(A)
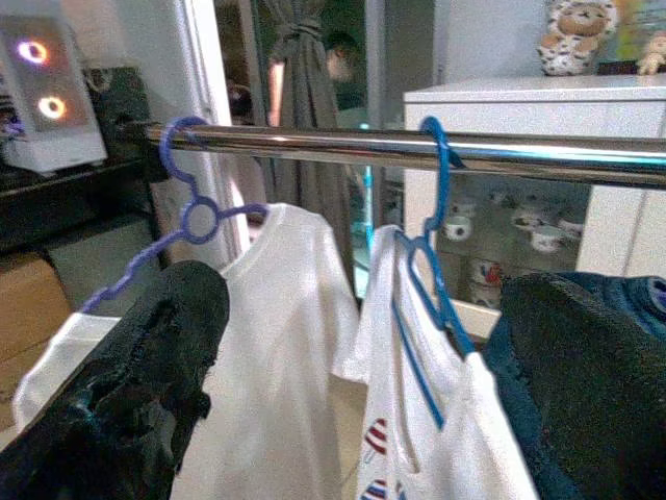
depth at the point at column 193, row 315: 3.3 inches
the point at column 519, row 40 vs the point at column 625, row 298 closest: the point at column 625, row 298
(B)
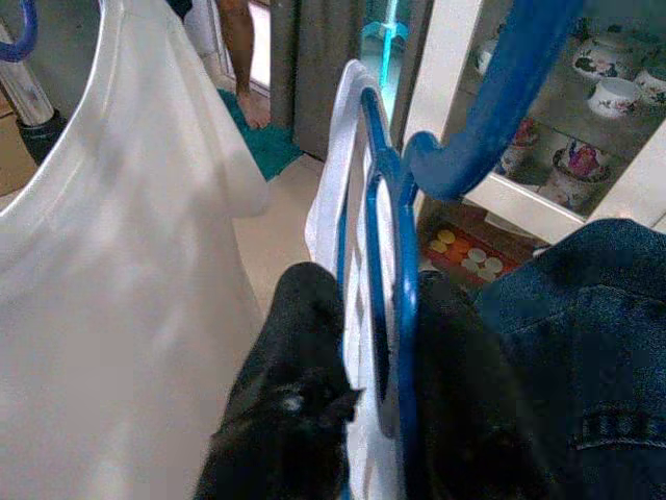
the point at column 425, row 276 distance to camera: 3.3 inches
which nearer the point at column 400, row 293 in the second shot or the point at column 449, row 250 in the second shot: the point at column 400, row 293 in the second shot
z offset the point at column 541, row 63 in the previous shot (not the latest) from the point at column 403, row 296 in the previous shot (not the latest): 21.5 inches
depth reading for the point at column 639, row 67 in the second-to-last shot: 30.0 inches
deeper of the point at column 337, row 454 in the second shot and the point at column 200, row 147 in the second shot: the point at column 200, row 147 in the second shot
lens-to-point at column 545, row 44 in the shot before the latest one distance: 33.2 inches
